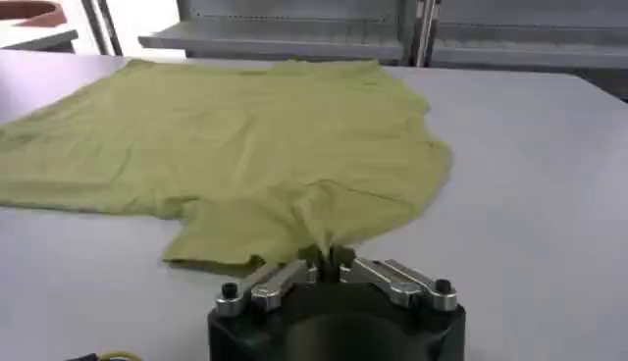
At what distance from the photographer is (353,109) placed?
0.44 m

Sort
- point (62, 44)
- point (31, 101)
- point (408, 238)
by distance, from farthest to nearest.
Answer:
1. point (62, 44)
2. point (31, 101)
3. point (408, 238)

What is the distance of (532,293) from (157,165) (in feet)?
1.10

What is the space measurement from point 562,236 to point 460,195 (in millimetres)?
81

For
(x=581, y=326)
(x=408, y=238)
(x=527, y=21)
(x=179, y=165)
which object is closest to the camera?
(x=581, y=326)

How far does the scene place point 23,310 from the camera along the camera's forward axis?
0.20 meters

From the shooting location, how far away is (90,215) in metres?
0.27

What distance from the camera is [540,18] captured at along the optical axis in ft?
4.02

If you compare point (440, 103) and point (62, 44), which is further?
point (62, 44)

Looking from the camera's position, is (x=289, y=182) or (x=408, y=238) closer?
(x=408, y=238)

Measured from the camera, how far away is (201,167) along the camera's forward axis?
326 mm

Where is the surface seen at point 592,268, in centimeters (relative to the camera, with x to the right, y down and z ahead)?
(19.3, 5.7, 22.6)

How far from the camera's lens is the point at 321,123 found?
409 mm

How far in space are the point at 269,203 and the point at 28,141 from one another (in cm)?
31.0

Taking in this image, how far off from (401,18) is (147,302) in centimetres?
128.6

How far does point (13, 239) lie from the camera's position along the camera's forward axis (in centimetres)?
24.6

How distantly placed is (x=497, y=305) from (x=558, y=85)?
0.51 metres

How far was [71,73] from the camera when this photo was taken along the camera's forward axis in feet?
1.89

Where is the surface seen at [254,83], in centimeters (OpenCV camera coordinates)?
(-10.3, -16.8, 52.9)

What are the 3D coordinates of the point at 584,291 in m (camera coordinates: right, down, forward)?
(0.174, 0.069, 0.210)

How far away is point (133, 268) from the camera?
22.4 cm

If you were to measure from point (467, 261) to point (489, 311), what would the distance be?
4.0 centimetres

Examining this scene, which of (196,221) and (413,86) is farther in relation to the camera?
(413,86)
